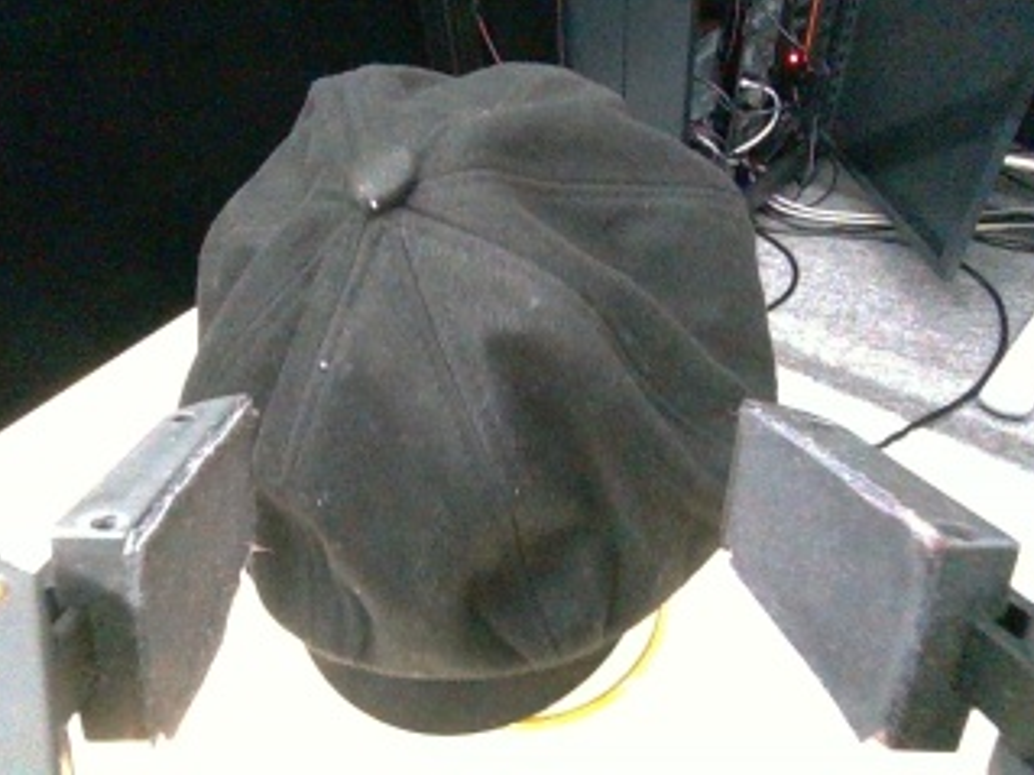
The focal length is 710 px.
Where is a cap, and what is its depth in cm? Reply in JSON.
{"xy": [481, 387], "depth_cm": 18.1}
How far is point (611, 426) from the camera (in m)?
0.188
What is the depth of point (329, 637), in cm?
23.6
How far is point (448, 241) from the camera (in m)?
0.182
